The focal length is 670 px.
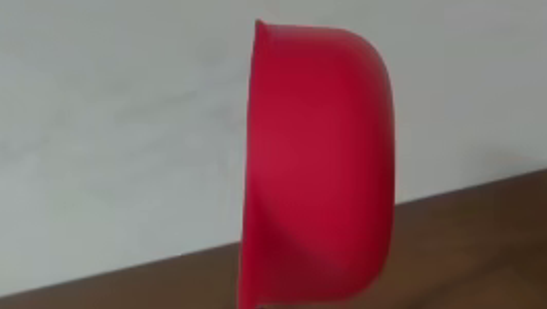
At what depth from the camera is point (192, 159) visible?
513 millimetres

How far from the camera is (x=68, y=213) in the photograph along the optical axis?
570 millimetres

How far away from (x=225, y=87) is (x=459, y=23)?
0.161 meters

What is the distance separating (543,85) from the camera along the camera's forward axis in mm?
432

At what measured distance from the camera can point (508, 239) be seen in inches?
17.00

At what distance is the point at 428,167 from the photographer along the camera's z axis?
48.3cm

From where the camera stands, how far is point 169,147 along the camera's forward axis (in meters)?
0.509

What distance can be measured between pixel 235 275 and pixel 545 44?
0.277 m

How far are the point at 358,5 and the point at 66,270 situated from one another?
0.374 m

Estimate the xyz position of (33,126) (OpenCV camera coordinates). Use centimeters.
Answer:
(-19.0, -2.2, 52.0)

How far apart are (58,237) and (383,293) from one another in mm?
305

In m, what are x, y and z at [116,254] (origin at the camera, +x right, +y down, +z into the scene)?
(-0.141, 0.089, 0.590)

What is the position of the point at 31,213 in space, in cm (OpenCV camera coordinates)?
(-21.4, 5.2, 57.9)

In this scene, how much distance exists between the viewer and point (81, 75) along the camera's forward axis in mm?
483

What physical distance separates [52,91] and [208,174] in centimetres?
13.4

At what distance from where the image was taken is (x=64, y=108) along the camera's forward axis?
503mm

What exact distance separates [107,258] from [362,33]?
12.40 inches

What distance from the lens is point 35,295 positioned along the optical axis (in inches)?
25.06
